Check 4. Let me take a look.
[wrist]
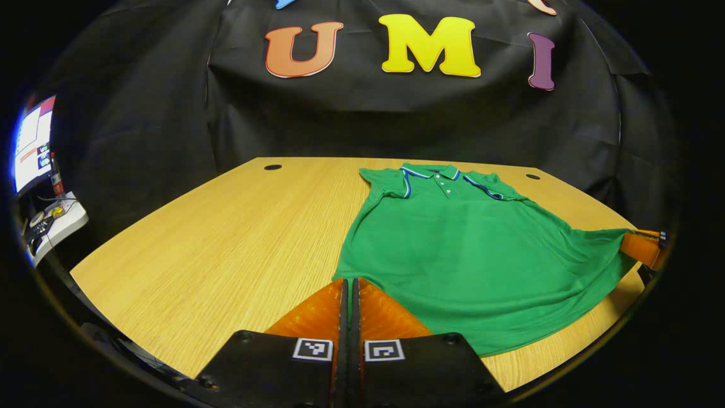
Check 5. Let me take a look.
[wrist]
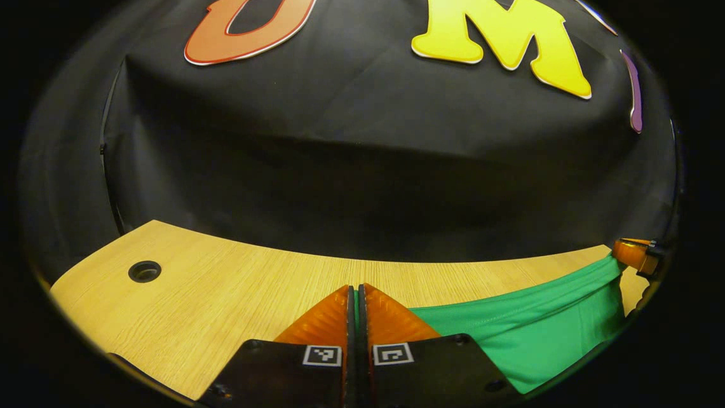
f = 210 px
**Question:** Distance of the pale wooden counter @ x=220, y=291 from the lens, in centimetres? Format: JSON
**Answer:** {"answer_cm": 16}

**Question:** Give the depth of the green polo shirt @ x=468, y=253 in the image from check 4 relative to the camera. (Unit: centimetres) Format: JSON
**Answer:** {"answer_cm": 22}

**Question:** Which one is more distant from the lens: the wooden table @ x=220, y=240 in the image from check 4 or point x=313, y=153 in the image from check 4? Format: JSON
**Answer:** {"answer": "point x=313, y=153 in the image from check 4"}

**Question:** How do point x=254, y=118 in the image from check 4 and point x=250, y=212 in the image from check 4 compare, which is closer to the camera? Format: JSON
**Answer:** {"answer": "point x=250, y=212 in the image from check 4"}

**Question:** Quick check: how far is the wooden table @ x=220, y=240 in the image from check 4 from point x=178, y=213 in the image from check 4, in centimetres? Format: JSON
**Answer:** {"answer_cm": 17}

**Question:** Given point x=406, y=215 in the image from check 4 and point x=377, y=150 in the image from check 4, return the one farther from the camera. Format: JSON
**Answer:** {"answer": "point x=377, y=150 in the image from check 4"}

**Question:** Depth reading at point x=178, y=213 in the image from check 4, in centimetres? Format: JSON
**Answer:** {"answer_cm": 28}

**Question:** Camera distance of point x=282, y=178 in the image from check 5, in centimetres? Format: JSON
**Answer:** {"answer_cm": 28}

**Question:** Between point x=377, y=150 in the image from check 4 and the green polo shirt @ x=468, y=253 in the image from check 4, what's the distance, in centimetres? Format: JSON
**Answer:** {"answer_cm": 56}

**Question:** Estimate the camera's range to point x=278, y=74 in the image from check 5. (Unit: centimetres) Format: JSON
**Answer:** {"answer_cm": 23}

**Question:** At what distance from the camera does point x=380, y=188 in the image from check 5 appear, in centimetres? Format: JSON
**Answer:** {"answer_cm": 29}

